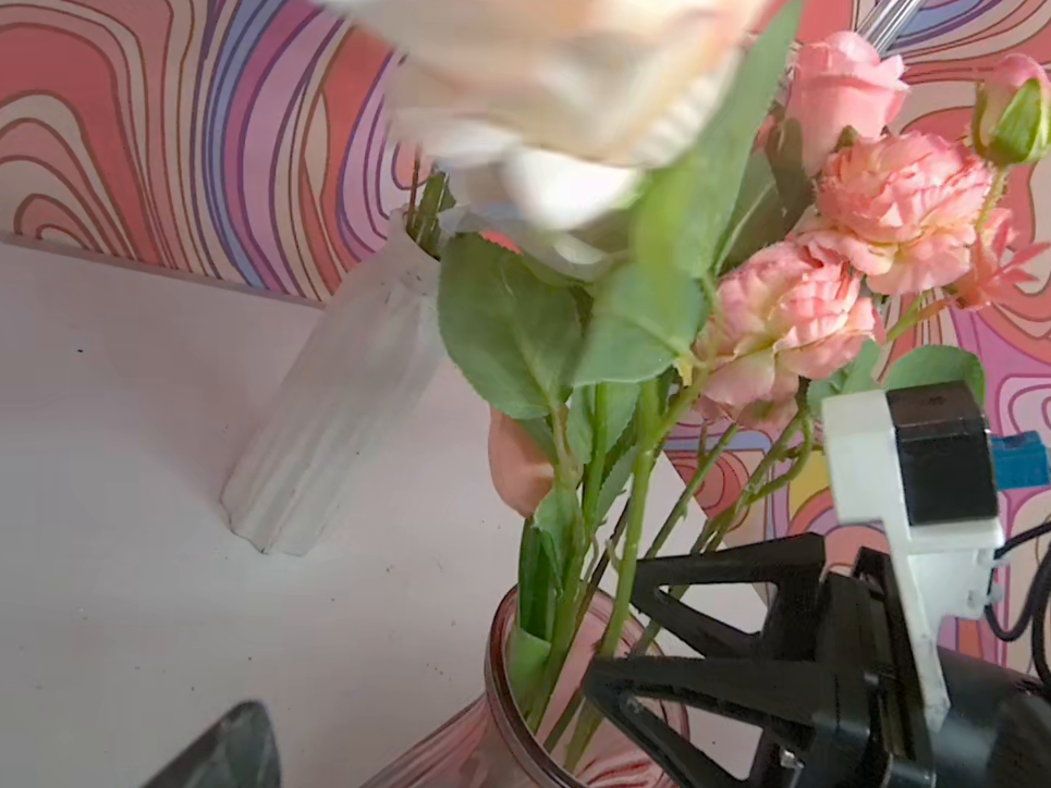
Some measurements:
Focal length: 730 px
Question: To slide the pink flower at (906, 185) horizontally in the image until it touches the vase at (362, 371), which way does the pink flower at (906, 185) move, left or right?
Answer: left

Question: Would `dist(the vase) > dist(the pink flower at (906, 185))` evaluate to true, with dist measured from the camera?
Answer: yes

Question: If both were identical tools, which would look larger to this wrist camera, the vase or the pink flower at (906, 185)?
Answer: the pink flower

Question: Would turning the camera left swing it away from or toward the pink flower at (906, 185)?
Answer: away from

